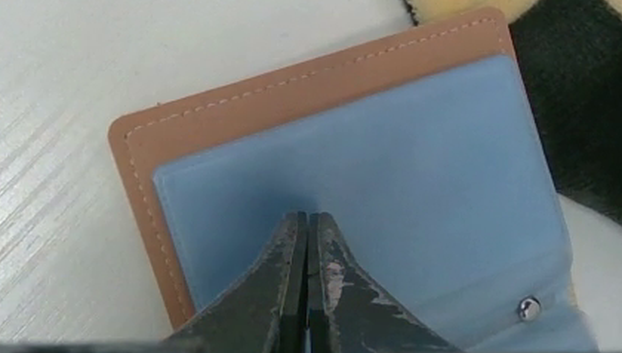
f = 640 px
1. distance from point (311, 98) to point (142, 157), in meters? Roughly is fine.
0.04 m
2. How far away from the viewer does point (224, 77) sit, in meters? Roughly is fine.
0.16 m
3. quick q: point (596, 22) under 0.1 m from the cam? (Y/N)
N
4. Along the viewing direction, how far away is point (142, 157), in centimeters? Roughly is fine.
14 cm
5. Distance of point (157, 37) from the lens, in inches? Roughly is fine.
6 in
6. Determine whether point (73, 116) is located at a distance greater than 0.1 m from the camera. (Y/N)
Y
